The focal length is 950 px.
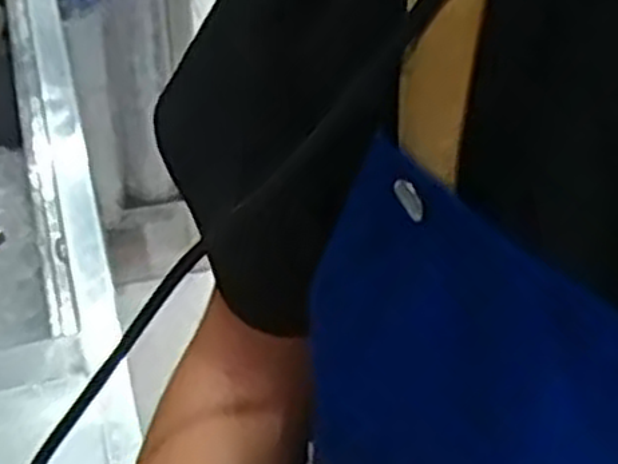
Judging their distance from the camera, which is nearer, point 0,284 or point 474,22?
point 474,22

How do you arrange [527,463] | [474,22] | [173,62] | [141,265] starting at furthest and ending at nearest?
[141,265], [173,62], [527,463], [474,22]

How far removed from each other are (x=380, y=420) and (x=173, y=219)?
1.363m

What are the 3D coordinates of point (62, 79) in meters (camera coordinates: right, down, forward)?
(-0.263, -0.162, 1.007)

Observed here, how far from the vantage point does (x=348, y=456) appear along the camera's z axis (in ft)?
1.305

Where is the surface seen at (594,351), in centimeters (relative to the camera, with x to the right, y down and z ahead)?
(8.2, 3.4, 27.7)

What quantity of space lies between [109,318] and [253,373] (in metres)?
0.337

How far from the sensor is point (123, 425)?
69.6 centimetres

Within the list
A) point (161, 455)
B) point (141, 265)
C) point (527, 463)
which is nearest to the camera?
point (527, 463)

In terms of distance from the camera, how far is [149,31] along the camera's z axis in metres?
1.437

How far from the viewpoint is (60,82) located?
1002mm

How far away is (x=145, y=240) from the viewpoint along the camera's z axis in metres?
1.683

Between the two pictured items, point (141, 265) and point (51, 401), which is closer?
point (51, 401)

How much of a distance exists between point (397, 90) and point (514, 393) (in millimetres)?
100

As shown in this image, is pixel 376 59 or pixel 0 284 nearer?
pixel 376 59

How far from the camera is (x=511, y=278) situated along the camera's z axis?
0.933 feet

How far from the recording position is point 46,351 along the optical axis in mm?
724

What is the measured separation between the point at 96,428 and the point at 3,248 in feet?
1.543

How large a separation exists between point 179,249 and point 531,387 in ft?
4.813

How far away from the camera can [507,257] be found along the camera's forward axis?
283 mm

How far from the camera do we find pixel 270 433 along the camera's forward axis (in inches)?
17.10

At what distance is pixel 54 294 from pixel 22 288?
27.7 centimetres

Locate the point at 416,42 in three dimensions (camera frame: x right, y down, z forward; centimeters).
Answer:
(3.1, -5.6, 28.2)
